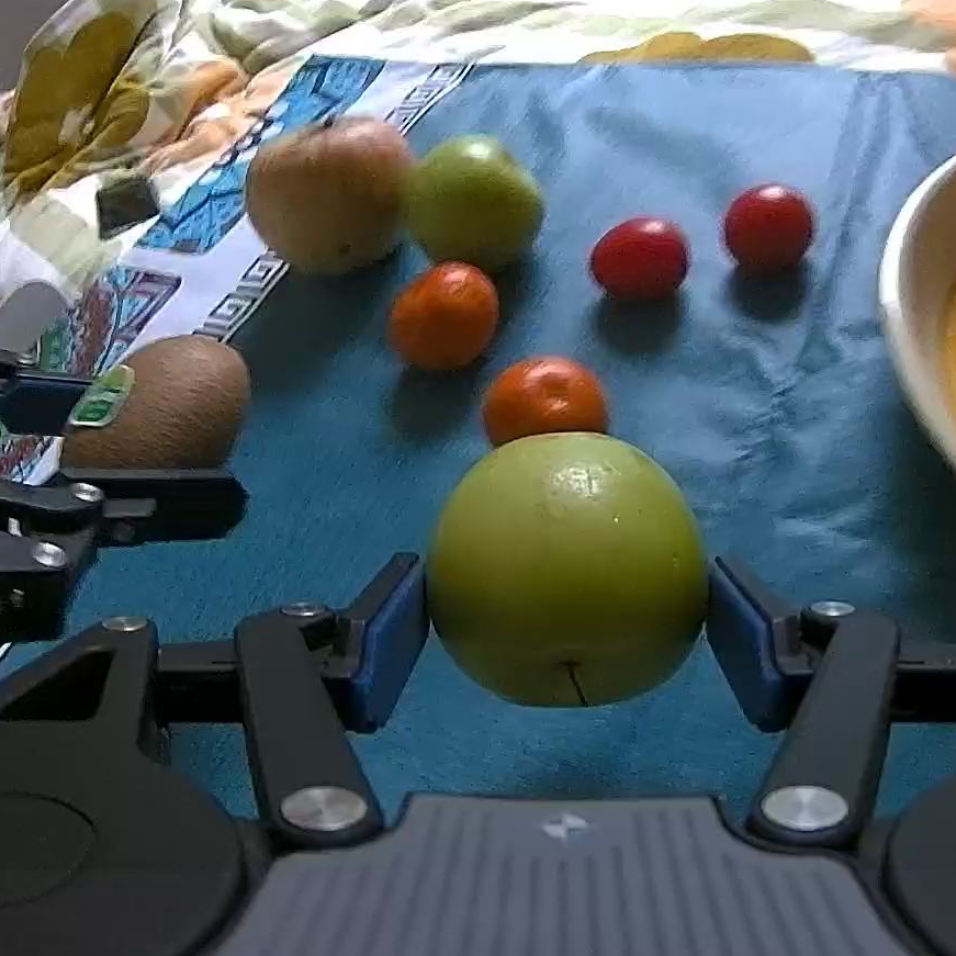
Operator: If the tangerine at 442,324 were perfectly sharp in this shot, would any blur on the green apple at 564,557 come from it being behind the focus or in front of the focus? Format: JSON
Robot: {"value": "in front of the focus"}
Operator: Which would a lidar pulse from the camera bounce back from sooner: the tangerine at 442,324 or the green apple at 564,557? Format: JSON
Robot: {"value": "the green apple"}
